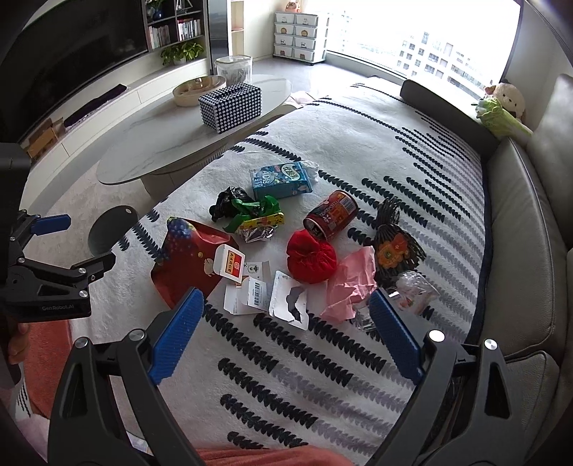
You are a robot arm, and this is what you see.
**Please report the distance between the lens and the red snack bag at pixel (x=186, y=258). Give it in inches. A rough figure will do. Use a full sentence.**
The distance from the camera to the red snack bag at pixel (x=186, y=258) is 13 inches.

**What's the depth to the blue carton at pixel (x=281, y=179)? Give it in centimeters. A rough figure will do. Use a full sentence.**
Along the camera's viewing axis, the blue carton at pixel (x=281, y=179) is 43 centimeters out.

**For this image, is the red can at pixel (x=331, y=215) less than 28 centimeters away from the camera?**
No.

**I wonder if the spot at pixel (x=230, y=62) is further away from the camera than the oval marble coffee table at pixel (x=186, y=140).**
Yes.

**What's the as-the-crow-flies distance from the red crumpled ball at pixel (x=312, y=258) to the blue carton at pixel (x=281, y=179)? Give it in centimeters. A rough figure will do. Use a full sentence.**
Between the red crumpled ball at pixel (x=312, y=258) and the blue carton at pixel (x=281, y=179), the distance is 17 centimeters.

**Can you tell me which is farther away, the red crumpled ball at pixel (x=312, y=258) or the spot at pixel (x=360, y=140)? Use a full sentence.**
Comparing how far the red crumpled ball at pixel (x=312, y=258) and the spot at pixel (x=360, y=140) are from the camera, the farther is the spot at pixel (x=360, y=140).

